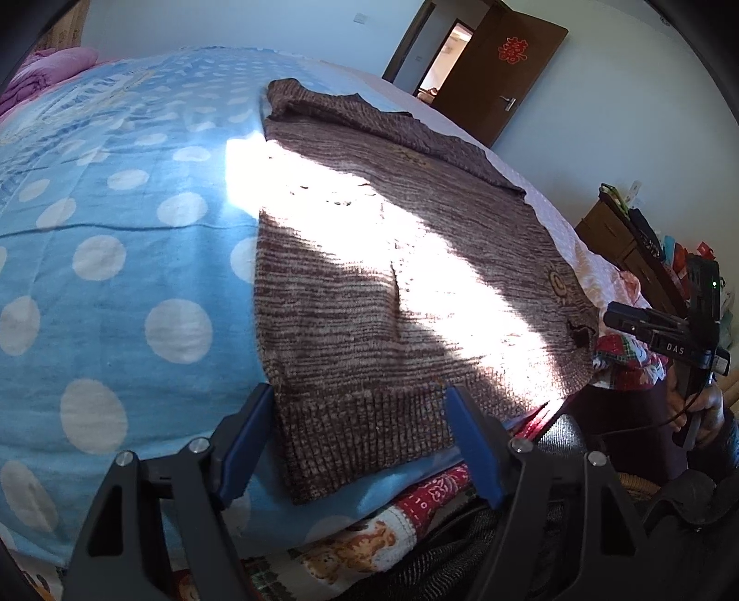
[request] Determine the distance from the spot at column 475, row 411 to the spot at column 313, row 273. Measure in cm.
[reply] approx. 9.3cm
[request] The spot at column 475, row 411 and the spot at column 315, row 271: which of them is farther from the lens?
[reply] the spot at column 315, row 271
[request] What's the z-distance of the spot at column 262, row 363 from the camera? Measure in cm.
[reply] approx. 10.4cm
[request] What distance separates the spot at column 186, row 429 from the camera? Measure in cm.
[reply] approx. 7.9cm
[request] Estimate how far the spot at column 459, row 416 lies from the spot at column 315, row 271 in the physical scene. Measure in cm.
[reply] approx. 9.1cm
